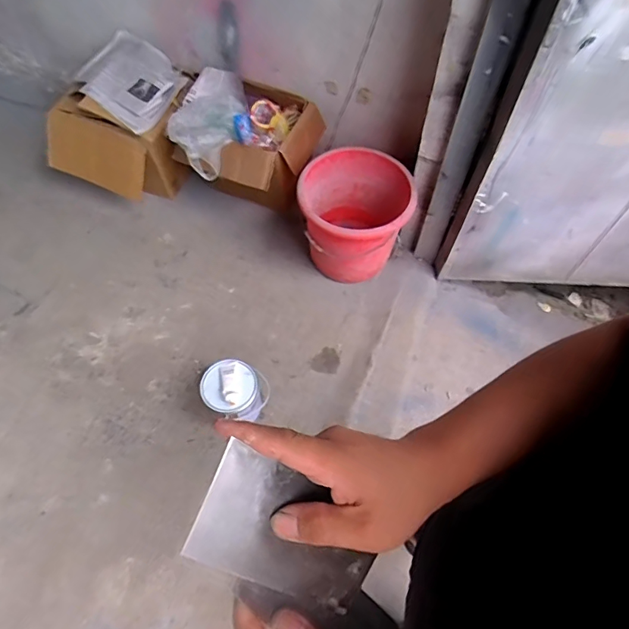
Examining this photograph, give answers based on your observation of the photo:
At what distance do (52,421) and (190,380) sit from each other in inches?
16.69

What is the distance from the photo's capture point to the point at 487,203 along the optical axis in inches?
52.04

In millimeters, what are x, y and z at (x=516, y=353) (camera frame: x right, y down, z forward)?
(711, 136, 1581)

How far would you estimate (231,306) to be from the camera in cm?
160.4

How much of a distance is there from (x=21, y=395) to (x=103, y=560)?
57.7 centimetres

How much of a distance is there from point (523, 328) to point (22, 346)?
5.881 feet

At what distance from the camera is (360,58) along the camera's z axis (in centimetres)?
146.4

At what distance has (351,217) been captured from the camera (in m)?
1.734

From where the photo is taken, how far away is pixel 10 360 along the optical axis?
1492 mm

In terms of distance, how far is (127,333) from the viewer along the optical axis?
156.2 centimetres

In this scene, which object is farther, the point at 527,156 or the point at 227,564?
the point at 527,156

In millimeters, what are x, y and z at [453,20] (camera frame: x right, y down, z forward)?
(336, -709, 1074)

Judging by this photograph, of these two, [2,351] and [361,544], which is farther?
[2,351]

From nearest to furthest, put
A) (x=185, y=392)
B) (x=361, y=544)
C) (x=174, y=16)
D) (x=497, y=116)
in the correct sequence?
(x=361, y=544)
(x=497, y=116)
(x=185, y=392)
(x=174, y=16)

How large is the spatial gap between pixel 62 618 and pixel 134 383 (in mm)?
632

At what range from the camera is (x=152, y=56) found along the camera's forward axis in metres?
1.684

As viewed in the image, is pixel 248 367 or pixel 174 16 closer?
pixel 248 367

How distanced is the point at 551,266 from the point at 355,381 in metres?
0.846

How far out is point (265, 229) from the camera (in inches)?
70.01

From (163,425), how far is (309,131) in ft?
3.537

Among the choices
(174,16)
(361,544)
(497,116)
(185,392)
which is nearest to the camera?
(361,544)

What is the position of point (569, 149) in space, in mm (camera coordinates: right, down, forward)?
(656, -425, 1145)

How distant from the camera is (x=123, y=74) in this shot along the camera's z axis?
165.1 cm
